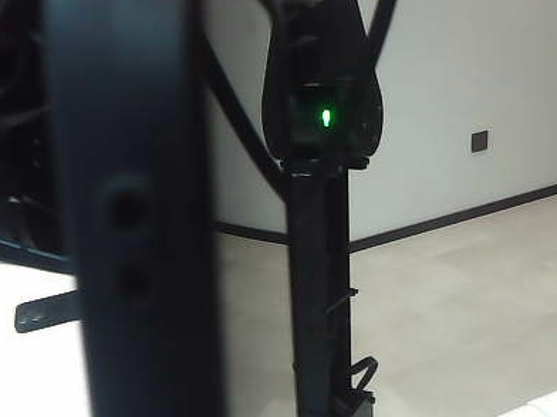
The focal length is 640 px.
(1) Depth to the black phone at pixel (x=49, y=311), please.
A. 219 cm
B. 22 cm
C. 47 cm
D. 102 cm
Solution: D
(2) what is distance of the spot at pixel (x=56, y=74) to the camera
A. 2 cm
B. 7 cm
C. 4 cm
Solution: B
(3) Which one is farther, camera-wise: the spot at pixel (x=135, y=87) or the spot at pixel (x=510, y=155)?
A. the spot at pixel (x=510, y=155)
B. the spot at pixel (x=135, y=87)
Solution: A
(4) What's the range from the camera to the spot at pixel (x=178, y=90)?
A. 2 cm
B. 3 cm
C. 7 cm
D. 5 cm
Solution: C
